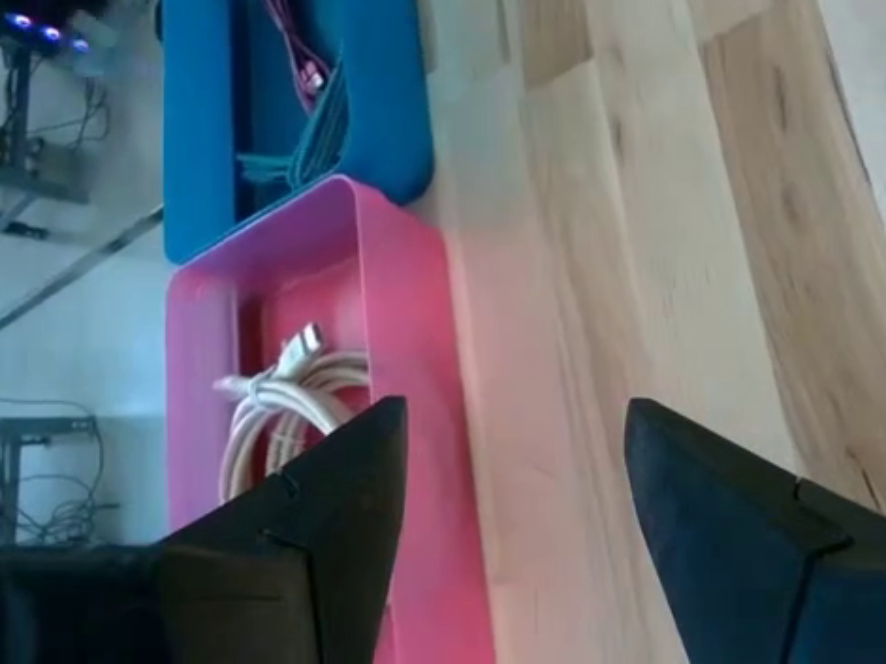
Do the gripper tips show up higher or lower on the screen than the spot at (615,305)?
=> The gripper tips are lower in the image.
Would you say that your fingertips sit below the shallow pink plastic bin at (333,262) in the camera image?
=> Yes.
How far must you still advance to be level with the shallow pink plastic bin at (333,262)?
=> Roughly 27.2cm ahead of the tips.
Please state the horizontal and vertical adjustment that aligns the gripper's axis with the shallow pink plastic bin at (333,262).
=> It's 9.4cm to the left and 3.4cm down.
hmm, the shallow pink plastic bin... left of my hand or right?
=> Left, no doubt.
